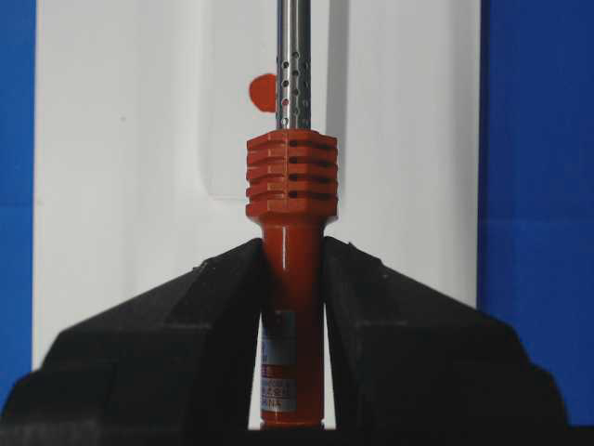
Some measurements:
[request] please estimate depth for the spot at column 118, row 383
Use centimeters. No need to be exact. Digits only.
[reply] 7
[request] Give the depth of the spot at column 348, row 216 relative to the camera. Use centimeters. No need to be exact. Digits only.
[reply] 31
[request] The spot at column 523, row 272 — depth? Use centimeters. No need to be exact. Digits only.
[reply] 33
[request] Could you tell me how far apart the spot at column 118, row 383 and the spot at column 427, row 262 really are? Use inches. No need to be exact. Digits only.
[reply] 10
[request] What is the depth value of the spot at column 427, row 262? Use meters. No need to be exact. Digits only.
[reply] 0.32
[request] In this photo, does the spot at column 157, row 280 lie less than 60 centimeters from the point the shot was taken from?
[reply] yes
